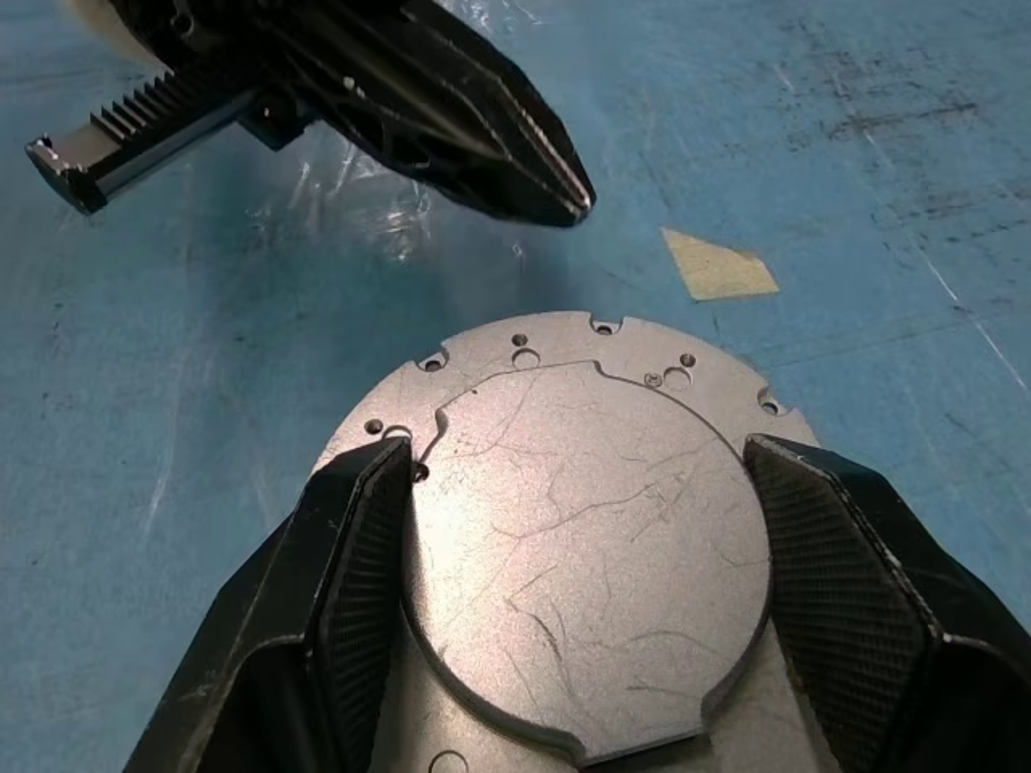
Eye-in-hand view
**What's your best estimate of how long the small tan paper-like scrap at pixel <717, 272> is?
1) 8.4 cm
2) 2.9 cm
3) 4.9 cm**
2

